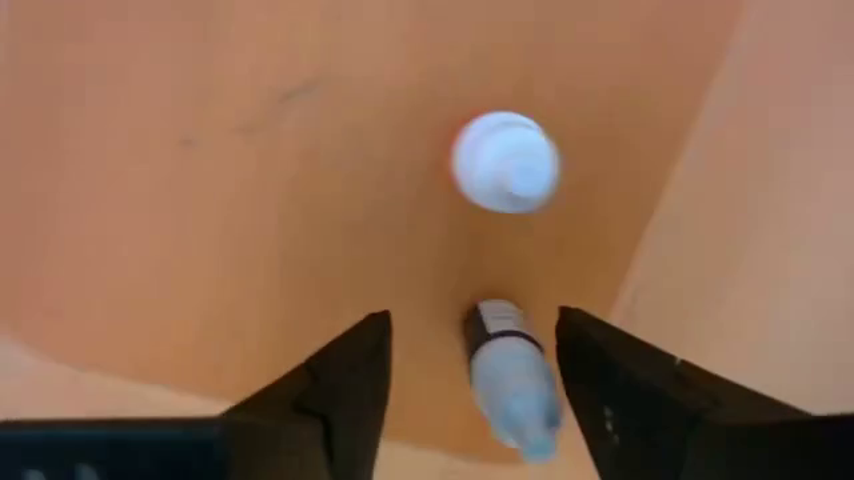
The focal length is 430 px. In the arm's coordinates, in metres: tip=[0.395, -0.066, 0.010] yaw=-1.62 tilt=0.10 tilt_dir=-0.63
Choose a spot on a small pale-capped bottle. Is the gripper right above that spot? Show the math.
Small pale-capped bottle: at (507, 380)
Where the gripper would land: (470, 319)
Gap right in the picture ≈ 0.003 m
Gap up in the picture ≈ 0.001 m
Picture right, in the arm's axes = (cos(yaw), sin(yaw)) = (cos(-1.62), sin(-1.62)) = (-0.049, -0.999)
Picture up, in the arm's axes = (-sin(yaw), cos(yaw)) = (0.999, -0.049)
Move = gap right × picture right + gap up × picture up = 0.003 × (-0.049, -0.999) + 0.001 × (0.999, -0.049) = (0.001, -0.003) m
New position = tip + move = (0.395, -0.066) + (0.001, -0.003) = (0.396, -0.069) m
Distance to move = √(0.001² + (-0.003)²) = 0.003 m
Lined up (within 0.02 m)? 0.003 < 0.02, so yes
